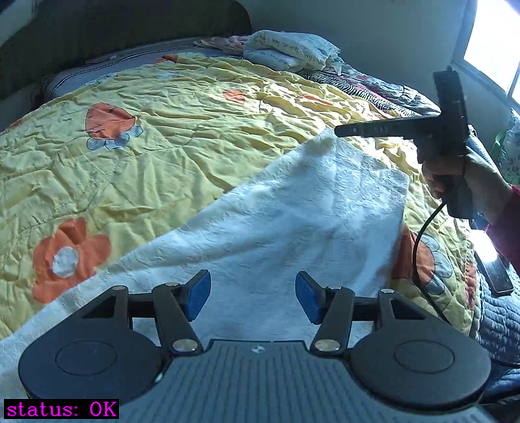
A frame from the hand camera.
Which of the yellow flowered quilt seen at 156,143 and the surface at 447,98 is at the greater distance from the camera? yellow flowered quilt seen at 156,143
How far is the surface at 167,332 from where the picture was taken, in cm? 6.4
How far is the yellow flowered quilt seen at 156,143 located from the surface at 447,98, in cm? 36.5
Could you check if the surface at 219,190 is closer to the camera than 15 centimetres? no
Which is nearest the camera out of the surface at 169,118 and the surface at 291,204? surface at 291,204
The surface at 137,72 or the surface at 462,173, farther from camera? surface at 137,72
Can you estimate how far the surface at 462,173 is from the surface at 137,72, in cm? 77.6
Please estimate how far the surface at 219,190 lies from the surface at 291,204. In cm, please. 8.2
